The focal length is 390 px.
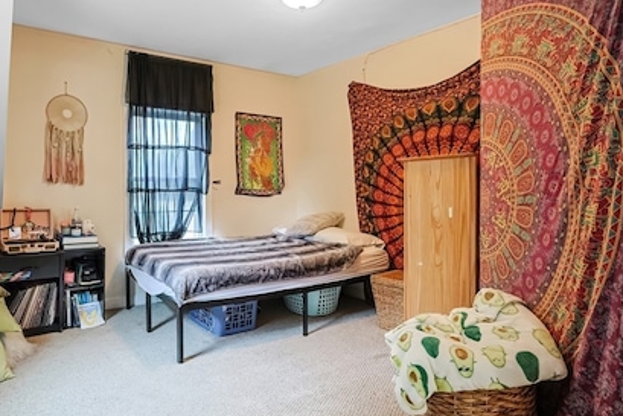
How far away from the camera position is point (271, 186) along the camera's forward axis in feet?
15.9

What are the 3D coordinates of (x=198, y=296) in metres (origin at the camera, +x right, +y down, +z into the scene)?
(-0.79, 0.60, 2.64)

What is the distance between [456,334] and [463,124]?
217cm

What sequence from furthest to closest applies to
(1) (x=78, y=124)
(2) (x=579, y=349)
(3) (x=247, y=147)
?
(3) (x=247, y=147) → (1) (x=78, y=124) → (2) (x=579, y=349)

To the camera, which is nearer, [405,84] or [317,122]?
[405,84]

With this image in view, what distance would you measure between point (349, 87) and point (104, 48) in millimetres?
2590

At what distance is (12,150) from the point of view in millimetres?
3060

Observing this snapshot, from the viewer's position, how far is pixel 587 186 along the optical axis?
159 centimetres

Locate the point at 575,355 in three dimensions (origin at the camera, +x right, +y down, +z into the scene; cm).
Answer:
(94, 53, 165)

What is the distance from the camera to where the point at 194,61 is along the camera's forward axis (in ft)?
13.5

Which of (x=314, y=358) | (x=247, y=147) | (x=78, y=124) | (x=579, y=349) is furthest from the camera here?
(x=247, y=147)

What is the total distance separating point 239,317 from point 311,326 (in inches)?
25.1

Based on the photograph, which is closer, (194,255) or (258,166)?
(194,255)

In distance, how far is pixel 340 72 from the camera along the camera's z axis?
4.54 m

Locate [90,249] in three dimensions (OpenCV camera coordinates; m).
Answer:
(-1.94, 0.36, 3.19)

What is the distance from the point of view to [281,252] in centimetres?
350

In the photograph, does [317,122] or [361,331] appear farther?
[317,122]

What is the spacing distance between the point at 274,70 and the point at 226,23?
1.56m

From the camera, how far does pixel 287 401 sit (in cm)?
225

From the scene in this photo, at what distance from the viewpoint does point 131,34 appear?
11.0 feet

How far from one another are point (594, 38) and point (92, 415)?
8.95 feet

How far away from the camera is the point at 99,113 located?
11.5 ft

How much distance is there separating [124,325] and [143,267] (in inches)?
22.0
